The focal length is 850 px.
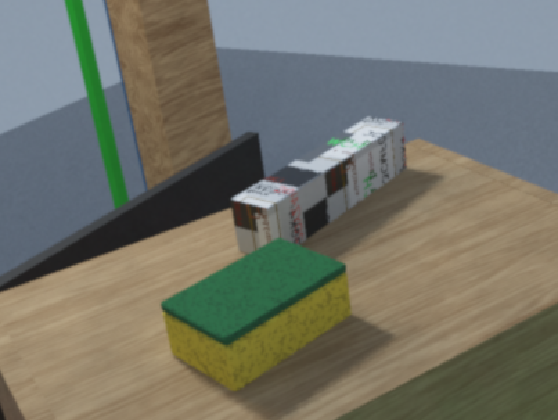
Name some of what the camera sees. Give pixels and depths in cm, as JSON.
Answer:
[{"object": "box", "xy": [320, 185], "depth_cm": 66.7}, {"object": "sponge", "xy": [256, 311], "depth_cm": 51.1}]

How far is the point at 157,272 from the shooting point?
654 mm

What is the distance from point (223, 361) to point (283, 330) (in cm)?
4.3

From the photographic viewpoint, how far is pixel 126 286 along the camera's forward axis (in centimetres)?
64.1

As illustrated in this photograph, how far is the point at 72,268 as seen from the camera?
679mm

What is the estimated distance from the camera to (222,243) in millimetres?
682

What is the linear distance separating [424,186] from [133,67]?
7.511ft

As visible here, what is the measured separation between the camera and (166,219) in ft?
3.918

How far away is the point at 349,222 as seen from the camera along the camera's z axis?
0.684m

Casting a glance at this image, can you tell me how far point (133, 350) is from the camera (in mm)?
564

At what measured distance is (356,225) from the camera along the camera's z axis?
0.678 metres

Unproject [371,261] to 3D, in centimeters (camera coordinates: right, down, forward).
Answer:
(6.8, 3.8, 62.3)

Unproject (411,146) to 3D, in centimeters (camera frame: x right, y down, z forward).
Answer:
(12.7, -6.1, 80.8)

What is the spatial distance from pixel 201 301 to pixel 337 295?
0.087m
